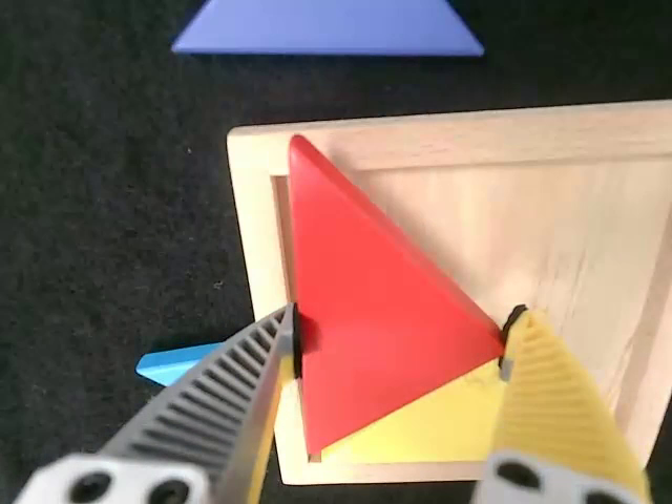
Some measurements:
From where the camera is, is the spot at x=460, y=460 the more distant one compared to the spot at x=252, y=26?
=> yes
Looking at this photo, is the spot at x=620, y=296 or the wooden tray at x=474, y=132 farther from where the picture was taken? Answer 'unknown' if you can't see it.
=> the spot at x=620, y=296
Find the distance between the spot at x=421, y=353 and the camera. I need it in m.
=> 0.115 m
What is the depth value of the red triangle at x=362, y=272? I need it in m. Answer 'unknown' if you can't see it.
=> 0.107 m
